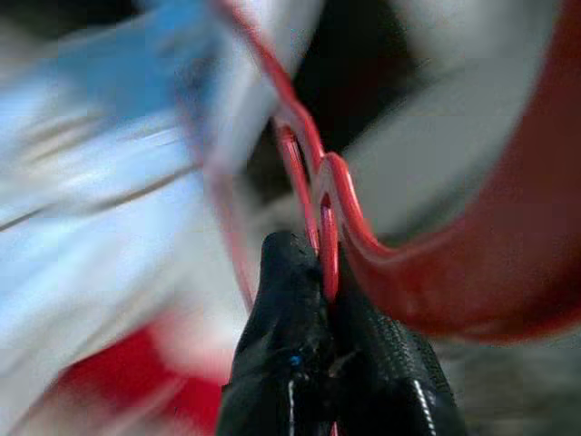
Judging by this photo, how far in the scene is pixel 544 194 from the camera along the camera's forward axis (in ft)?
0.198

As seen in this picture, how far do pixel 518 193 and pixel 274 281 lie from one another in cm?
4.6

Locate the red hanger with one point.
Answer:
(363, 246)

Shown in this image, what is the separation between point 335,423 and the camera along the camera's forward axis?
0.062 metres

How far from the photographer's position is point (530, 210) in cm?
6.2

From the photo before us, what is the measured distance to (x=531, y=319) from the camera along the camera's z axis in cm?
6.1

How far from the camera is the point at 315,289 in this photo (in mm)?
69

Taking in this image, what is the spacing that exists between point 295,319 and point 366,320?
0.014m

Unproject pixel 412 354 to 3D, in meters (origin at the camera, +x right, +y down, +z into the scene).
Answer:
(0.022, 0.025, 0.066)

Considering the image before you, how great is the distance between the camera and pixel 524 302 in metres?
0.061

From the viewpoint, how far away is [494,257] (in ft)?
0.209

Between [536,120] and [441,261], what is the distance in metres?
0.029

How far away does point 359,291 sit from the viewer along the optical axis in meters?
0.069

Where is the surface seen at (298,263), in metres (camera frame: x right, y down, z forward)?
(0.002, 0.010, 0.074)
